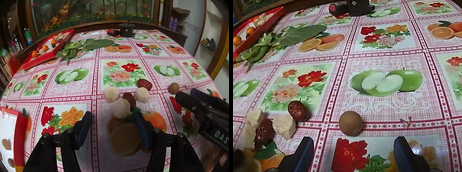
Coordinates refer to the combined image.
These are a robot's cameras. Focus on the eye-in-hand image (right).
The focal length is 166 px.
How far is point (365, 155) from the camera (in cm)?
11.8
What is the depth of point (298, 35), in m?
0.29
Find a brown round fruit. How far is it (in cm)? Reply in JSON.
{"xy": [351, 123], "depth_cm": 12.1}
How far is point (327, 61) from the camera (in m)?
0.21
